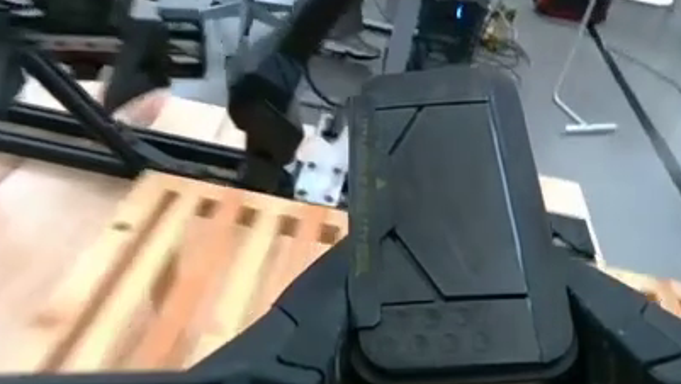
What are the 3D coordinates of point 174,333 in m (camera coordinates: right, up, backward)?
(-0.083, -0.071, -0.288)

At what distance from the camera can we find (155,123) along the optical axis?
2.413 ft

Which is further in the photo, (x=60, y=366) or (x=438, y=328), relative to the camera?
(x=60, y=366)

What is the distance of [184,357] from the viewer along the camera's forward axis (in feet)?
0.93

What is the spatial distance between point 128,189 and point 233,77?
19.1 centimetres

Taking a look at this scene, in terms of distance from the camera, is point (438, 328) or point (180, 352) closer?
point (438, 328)

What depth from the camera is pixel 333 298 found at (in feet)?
0.26

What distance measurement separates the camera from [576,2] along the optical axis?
12.247 ft

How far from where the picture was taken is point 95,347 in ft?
0.91

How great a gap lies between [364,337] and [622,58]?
3936 mm

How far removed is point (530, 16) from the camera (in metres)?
3.83

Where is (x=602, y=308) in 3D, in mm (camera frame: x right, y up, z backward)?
(35, -16, -71)

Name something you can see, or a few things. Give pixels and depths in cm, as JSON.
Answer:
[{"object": "black spice container", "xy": [449, 231], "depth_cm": 8.5}]

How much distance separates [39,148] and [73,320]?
428 mm

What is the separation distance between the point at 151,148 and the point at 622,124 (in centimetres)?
266.1

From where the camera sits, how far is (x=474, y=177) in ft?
0.30

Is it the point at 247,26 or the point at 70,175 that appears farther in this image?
the point at 247,26

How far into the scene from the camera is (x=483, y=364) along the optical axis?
0.242 feet
